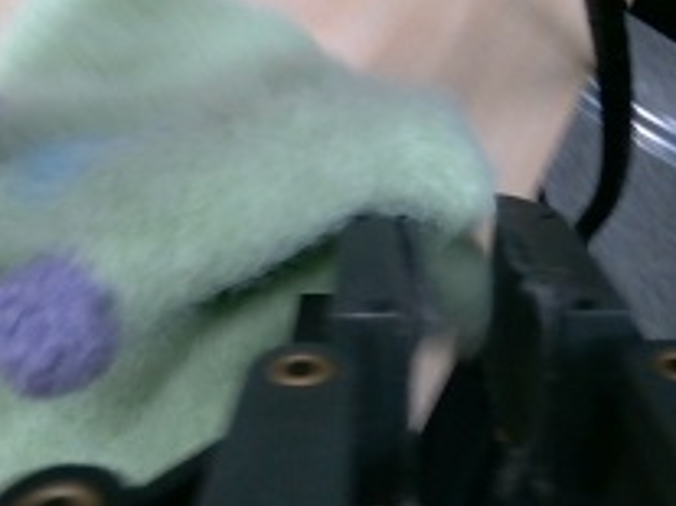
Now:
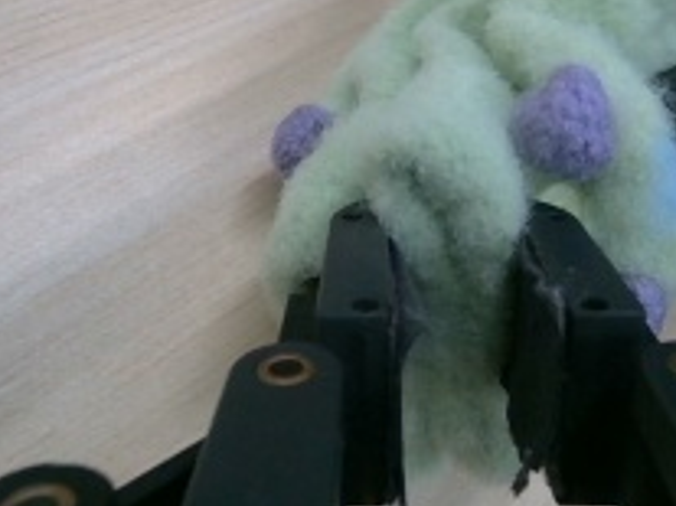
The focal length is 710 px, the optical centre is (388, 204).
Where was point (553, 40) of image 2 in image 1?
moved
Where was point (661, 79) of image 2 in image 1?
moved
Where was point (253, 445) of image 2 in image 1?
on the gripper
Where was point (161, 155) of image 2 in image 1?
out of view
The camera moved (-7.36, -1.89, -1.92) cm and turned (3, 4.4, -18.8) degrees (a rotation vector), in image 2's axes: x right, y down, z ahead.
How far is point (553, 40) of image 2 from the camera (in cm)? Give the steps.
Match in image 1: it moved, so can't triangulate
Depth by eye ~ 12.2 cm
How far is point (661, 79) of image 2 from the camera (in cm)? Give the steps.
Match in image 1: it moved, so can't triangulate
Depth by eye ~ 13.8 cm
